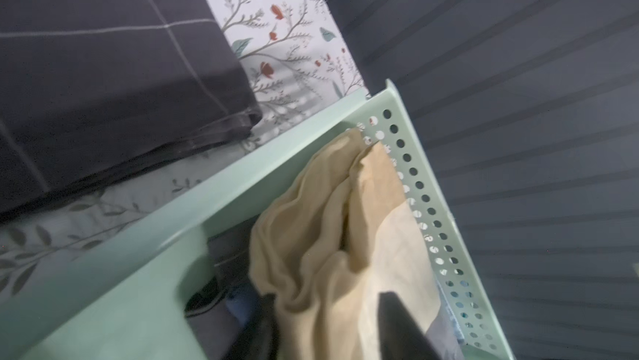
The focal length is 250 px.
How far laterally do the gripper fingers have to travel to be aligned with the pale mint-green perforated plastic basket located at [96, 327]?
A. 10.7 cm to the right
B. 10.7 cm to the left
B
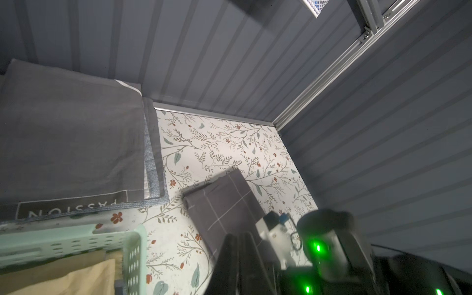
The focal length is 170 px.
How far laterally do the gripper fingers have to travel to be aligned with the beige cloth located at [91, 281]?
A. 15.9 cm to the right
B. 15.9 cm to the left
B
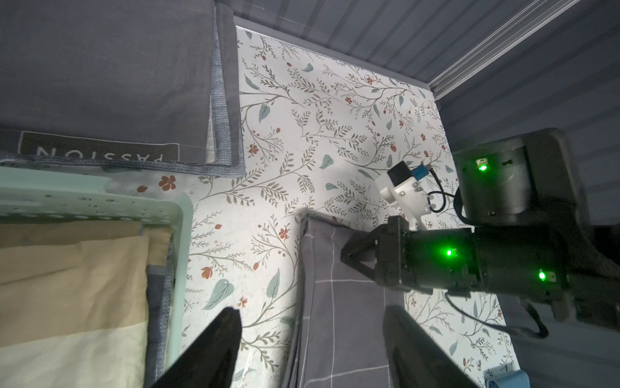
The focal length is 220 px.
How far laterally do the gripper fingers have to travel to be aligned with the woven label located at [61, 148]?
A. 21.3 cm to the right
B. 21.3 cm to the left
B
